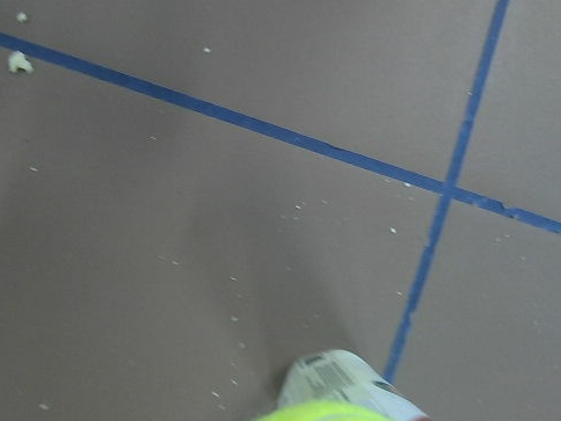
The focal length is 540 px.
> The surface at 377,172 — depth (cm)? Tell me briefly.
The surface at 377,172 sits 42.4 cm from the camera.
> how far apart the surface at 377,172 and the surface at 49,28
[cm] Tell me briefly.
The surface at 377,172 and the surface at 49,28 are 27.0 cm apart.
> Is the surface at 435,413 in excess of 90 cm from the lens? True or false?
False.
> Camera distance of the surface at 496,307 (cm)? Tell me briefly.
The depth of the surface at 496,307 is 42.8 cm.
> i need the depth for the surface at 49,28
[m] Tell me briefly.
Along the camera's viewing axis, the surface at 49,28 is 0.408 m out.
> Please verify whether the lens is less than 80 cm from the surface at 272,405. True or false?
True.
